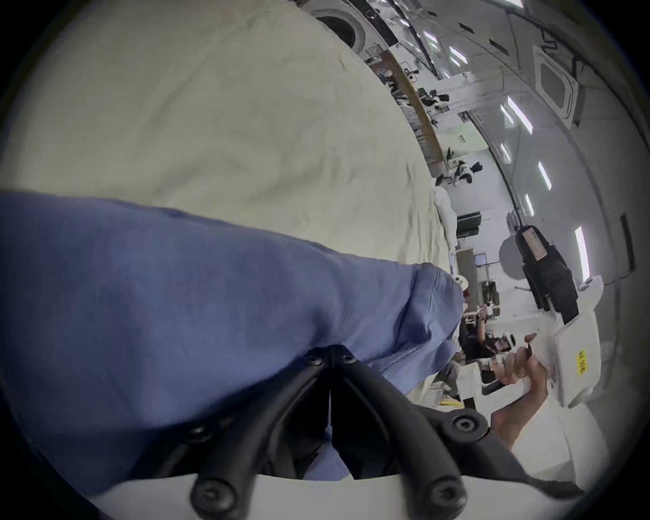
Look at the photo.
which is deeper the spot at column 236, row 129 or the spot at column 380, row 188 spot at column 380, row 188
How far is it from the spot at column 294, row 183 over to the spot at column 426, row 202? Answer in mm. Just the number. 428
Please report the distance between the lens and the spot at column 294, row 183. Answer in mm. Just the number. 118
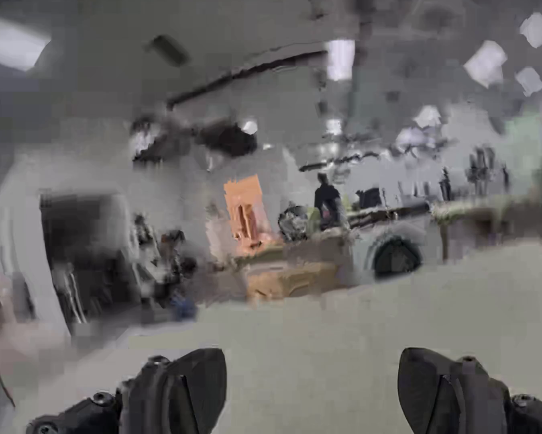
which is deeper the spot at column 240, row 115 or the spot at column 372, row 222 spot at column 240, row 115
How far is it from the spot at column 373, row 48 over to the spot at column 112, row 169? Answer in mm. Just the number. 5654
Please report the distance between the lens and the spot at column 373, row 48. Answer in mm. Just the number. 3293
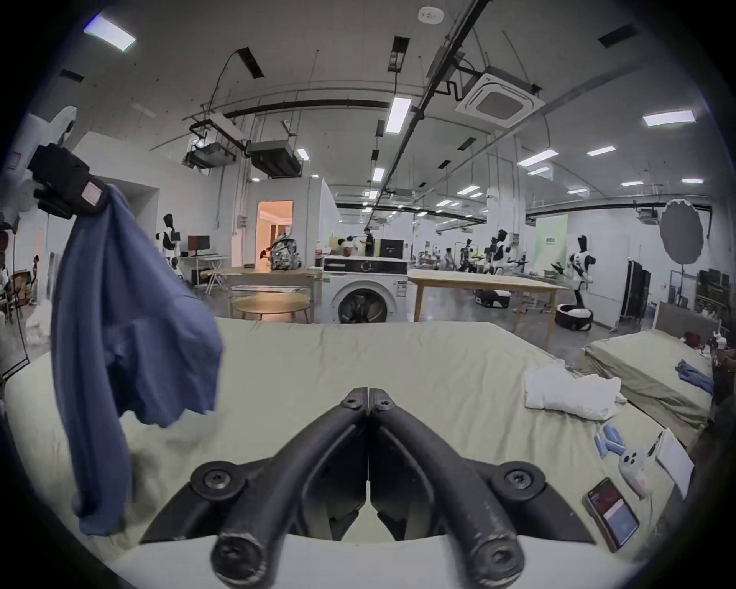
How far is it from the spot at column 291, row 211 over to the spot at column 196, row 160? Answer in mm. Just the number. 3247
Please report the distance between the lens and the spot at column 291, row 211. Answer in mm. Just the number. 5915
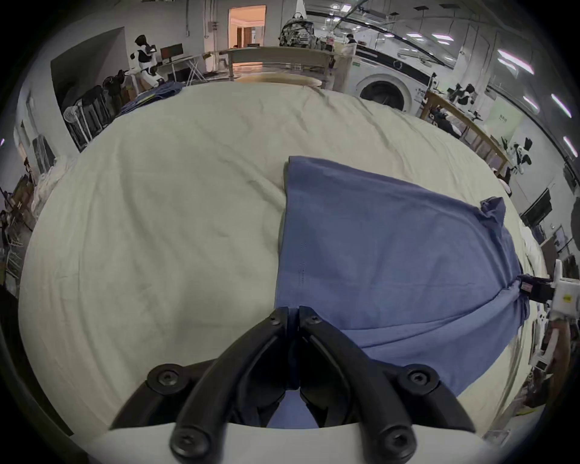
How far is it from the spot at column 359, row 208 over to the spot at column 410, row 346? Answer in mm. Just the number. 168
Please report the distance between the lens and the spot at column 363, row 168. Answer in mm. Just the number. 232
